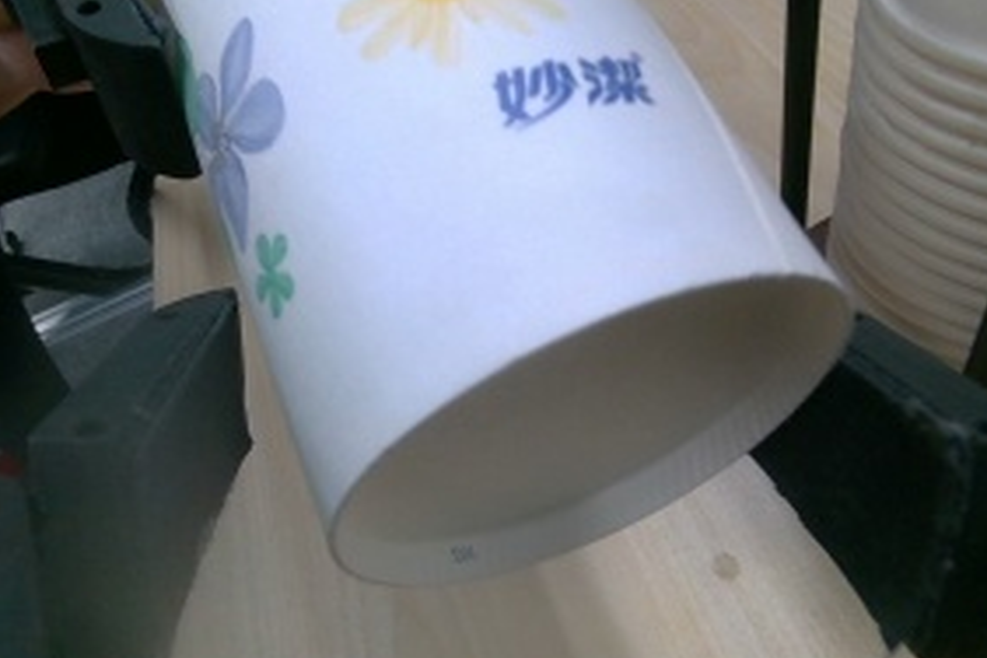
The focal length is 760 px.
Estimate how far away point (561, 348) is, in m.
0.05
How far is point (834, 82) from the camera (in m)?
0.28
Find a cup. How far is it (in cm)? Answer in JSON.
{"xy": [477, 222], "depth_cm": 4.9}
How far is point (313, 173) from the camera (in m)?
0.06
